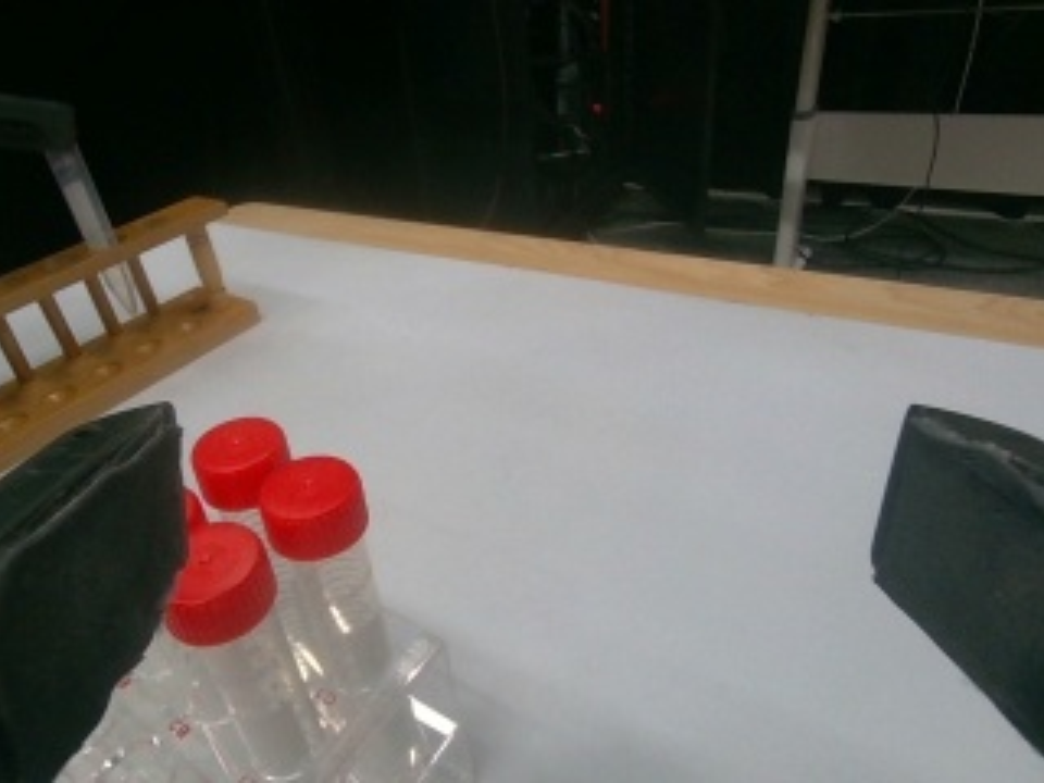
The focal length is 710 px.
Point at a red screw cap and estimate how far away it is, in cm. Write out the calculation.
Pixel: (243, 448)
Edges: (206, 501), (265, 419)
Size in the image = √((265 - 206)² + (501 - 419)²) = 101 px
Actual size ≈ 2.2 cm
Depth = focal length × actual size / size in the image = 710 × 2.2 / 101 = 15.5 cm
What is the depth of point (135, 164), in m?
1.38
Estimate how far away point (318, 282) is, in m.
0.53
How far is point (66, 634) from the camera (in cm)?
6.6
